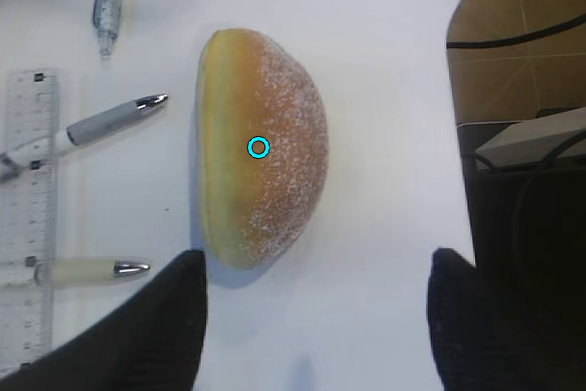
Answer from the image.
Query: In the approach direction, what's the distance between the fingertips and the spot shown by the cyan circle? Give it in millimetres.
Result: ~90 mm
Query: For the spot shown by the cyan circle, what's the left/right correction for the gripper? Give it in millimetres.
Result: 25 mm left
